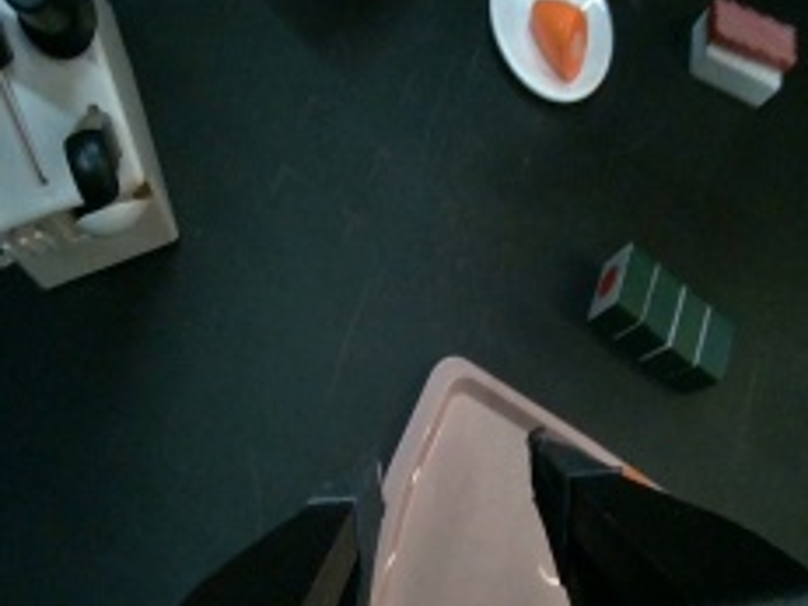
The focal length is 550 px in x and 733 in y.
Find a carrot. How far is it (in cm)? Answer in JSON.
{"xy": [557, 26], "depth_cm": 38.5}
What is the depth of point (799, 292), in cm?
43.8
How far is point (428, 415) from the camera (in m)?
0.34
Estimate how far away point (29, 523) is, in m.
0.29
